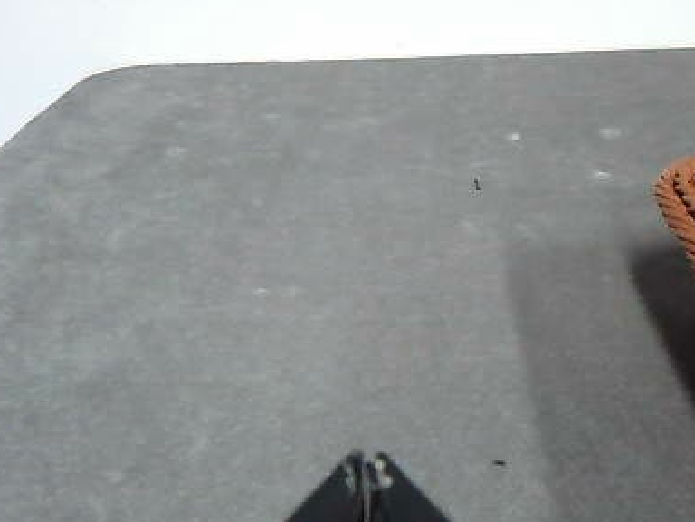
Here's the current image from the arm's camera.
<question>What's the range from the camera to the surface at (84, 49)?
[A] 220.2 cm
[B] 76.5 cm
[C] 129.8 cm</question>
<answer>[B] 76.5 cm</answer>
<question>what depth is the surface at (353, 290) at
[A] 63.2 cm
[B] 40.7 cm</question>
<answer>[B] 40.7 cm</answer>
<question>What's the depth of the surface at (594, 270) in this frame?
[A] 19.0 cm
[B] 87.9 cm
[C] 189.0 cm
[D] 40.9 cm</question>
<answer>[D] 40.9 cm</answer>
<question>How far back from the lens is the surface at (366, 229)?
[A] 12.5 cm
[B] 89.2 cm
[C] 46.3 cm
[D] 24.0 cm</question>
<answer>[C] 46.3 cm</answer>
